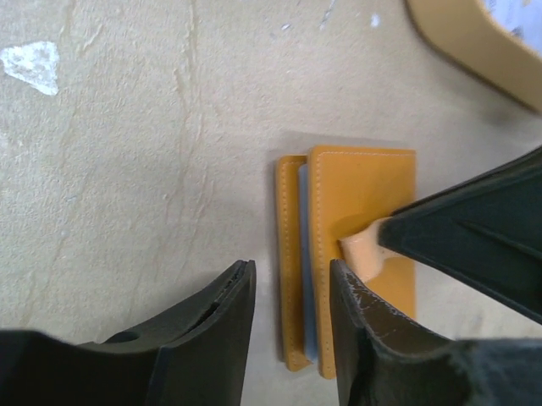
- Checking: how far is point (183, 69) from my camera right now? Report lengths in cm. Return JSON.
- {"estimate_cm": 14.9}
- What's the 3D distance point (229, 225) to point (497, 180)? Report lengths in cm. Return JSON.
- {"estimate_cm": 11.1}
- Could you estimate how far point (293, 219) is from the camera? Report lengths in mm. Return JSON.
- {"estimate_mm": 164}
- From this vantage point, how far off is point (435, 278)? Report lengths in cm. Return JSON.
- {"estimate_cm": 21.9}
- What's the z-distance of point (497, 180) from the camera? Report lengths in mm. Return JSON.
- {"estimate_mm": 132}
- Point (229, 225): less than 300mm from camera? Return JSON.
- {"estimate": true}
